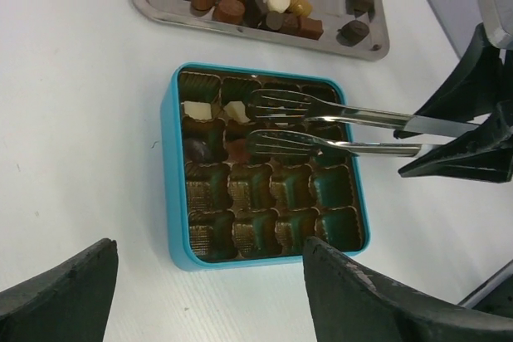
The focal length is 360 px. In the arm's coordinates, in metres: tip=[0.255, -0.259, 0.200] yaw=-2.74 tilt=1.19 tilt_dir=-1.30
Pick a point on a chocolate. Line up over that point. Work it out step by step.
Chocolate: at (310, 25)
Where the gripper would land: (145, 278)
Error right in the picture ≈ 0.181 m
Error up in the picture ≈ 0.306 m
Picture right, in the arm's axes = (cos(yaw), sin(yaw)) = (cos(-2.74), sin(-2.74)) = (-0.920, -0.391)
Picture up, in the arm's axes = (-sin(yaw), cos(yaw)) = (0.391, -0.920)
Move = error right * picture right + error up * picture up = 0.181 * (-0.920, -0.391) + 0.306 * (0.391, -0.920) = (-0.047, -0.352) m
Target = tip + move = (0.255, -0.259) + (-0.047, -0.352) = (0.208, -0.611) m
Length of the move = sqrt((-0.047)^2 + (-0.352)^2) = 0.355 m
Lined up before the move (within 0.02 m)? 0.355 >= 0.02, so no
